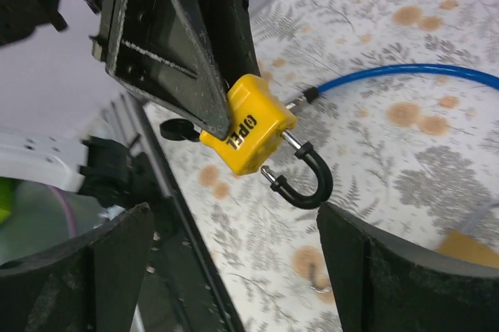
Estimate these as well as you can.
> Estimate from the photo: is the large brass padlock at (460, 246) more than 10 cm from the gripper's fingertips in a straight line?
yes
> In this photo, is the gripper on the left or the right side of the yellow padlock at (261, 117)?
left
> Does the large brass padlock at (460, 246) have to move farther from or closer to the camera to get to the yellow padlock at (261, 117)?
closer
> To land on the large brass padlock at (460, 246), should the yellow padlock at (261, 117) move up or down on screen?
down
